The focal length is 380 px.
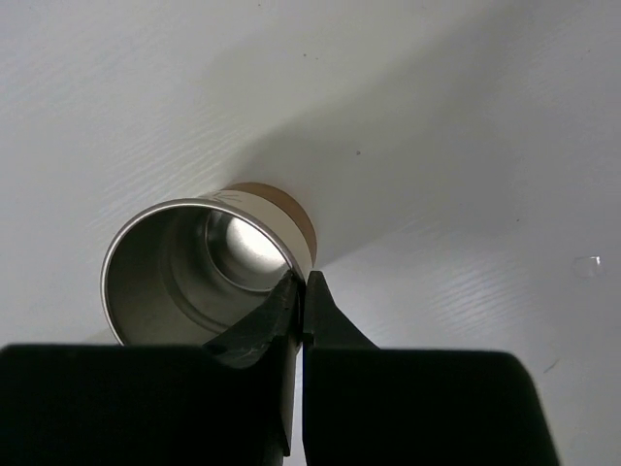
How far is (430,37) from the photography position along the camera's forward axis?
0.183 m

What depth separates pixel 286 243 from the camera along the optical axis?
0.469ft

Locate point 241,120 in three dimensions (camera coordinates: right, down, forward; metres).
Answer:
(-0.041, -0.057, 0.197)

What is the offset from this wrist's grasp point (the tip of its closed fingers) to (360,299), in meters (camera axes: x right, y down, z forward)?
(0.030, 0.021, 0.070)

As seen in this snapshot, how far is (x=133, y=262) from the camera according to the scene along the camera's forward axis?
156mm

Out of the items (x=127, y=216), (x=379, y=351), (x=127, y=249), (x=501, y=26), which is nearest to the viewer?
(x=379, y=351)

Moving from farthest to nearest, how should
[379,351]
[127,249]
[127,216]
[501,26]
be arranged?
1. [127,216]
2. [501,26]
3. [127,249]
4. [379,351]

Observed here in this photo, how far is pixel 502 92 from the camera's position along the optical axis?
18.8 cm

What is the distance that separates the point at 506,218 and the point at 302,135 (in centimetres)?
11.7

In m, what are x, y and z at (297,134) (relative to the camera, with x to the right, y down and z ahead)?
(-0.011, -0.050, 0.198)

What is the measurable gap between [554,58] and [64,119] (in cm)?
25.3

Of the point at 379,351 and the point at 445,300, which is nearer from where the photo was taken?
the point at 379,351

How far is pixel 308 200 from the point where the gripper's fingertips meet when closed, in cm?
6.7

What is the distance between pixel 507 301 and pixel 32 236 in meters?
0.276

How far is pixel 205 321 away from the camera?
0.600 feet

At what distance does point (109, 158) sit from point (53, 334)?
0.119 meters

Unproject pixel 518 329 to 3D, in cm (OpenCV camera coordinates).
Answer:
(11.5, 5.8, 21.9)

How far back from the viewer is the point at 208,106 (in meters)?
0.196

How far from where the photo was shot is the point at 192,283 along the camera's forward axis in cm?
19.0

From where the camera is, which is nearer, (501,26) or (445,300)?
(501,26)

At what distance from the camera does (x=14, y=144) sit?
206mm

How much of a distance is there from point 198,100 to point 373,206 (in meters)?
0.107

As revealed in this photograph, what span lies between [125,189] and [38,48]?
0.082 m

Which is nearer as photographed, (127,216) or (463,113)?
(463,113)

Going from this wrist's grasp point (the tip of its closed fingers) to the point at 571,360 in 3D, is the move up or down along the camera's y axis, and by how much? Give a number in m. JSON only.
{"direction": "down", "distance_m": 0.058}

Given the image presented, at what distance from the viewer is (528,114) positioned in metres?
0.190

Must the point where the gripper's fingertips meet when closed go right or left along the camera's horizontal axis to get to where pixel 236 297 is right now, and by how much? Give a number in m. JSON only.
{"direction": "left", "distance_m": 0.038}
